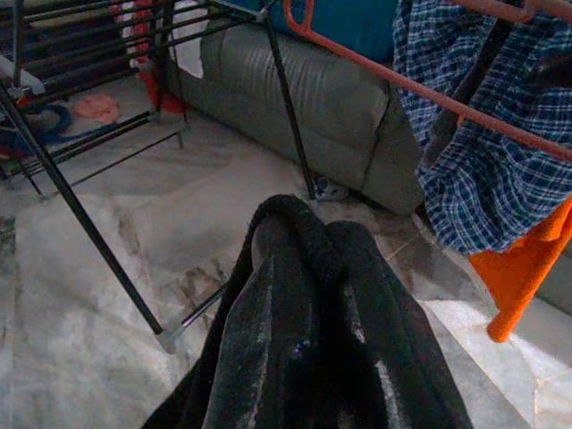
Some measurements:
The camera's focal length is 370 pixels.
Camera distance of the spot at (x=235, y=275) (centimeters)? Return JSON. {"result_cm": 10.5}
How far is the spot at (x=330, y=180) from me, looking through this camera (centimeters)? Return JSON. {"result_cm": 115.2}
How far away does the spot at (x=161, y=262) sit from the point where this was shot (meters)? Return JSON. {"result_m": 0.939}
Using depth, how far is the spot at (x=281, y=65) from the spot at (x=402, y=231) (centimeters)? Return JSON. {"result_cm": 58.5}
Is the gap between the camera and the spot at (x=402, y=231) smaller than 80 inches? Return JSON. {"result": true}
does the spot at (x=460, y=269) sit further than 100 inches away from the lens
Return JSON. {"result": false}
